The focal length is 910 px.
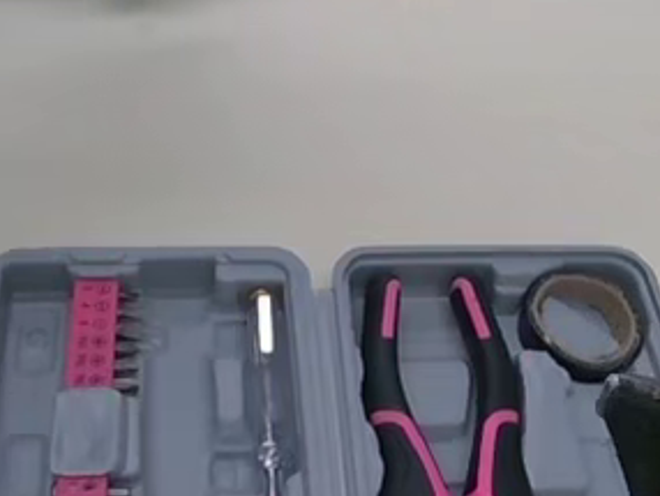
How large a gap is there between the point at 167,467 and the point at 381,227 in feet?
0.444

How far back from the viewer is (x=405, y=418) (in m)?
0.293

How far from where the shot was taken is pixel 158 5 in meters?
0.443

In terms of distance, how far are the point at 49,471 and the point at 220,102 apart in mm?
189

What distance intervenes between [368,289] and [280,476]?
0.267 ft

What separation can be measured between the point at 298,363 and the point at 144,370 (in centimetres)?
5.4

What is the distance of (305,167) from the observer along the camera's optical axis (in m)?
0.382

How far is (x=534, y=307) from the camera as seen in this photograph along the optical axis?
0.330 meters

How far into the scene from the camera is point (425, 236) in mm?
367

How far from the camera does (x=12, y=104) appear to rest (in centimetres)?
39.4

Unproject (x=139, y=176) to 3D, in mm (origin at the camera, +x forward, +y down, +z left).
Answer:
(371, -29, 79)

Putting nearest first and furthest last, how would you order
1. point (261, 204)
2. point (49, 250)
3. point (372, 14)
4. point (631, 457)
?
point (631, 457)
point (49, 250)
point (261, 204)
point (372, 14)

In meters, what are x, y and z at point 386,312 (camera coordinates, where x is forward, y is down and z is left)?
(0.318, 0.023, -0.019)

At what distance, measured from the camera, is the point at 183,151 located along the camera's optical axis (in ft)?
1.253

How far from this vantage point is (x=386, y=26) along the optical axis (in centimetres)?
44.9

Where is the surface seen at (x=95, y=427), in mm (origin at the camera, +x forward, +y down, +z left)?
(278, 57, 75)

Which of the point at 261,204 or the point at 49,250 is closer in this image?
the point at 49,250

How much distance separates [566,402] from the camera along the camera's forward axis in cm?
31.1

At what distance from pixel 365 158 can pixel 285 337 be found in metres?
0.106

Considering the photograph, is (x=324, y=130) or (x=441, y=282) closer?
(x=441, y=282)

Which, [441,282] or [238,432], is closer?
[238,432]

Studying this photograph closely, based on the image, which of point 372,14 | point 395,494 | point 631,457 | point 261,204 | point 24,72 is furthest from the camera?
point 372,14

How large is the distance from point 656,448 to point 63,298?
10.42 inches
